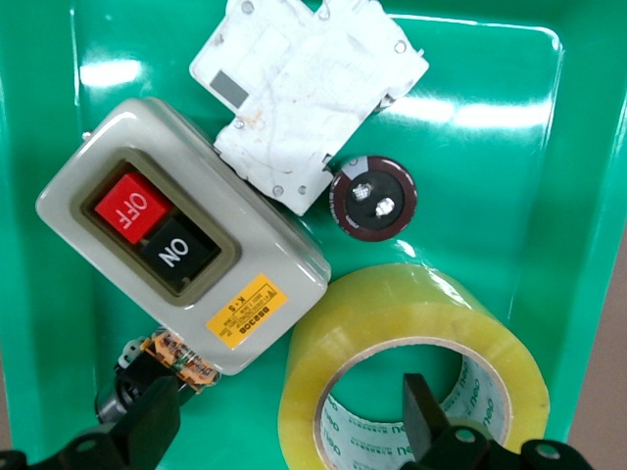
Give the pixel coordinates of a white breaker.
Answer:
[303, 87]

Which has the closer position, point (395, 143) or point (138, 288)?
point (138, 288)

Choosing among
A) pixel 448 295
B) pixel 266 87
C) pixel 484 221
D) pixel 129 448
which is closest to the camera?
pixel 129 448

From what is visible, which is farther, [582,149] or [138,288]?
[582,149]

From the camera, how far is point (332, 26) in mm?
132

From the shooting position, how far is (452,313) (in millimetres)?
145

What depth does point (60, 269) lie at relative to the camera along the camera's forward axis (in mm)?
170

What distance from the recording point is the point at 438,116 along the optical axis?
0.563 ft

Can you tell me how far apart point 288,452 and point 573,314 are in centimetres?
13.8

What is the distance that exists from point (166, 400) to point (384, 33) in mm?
153

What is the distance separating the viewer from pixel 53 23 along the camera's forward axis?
154 millimetres

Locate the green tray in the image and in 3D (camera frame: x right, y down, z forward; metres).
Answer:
(491, 196), at (0.083, -0.021, 0.181)

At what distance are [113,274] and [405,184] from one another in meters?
0.108

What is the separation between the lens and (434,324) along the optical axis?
14.6 centimetres

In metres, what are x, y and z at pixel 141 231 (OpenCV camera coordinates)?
(-0.060, -0.003, 0.129)

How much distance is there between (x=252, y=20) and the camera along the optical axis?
5.15 inches

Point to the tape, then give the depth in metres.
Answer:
(392, 304), 0.148 metres

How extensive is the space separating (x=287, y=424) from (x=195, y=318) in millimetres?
59

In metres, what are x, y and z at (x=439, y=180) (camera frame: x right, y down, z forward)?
(0.058, -0.028, 0.179)

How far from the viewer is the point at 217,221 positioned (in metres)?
0.132
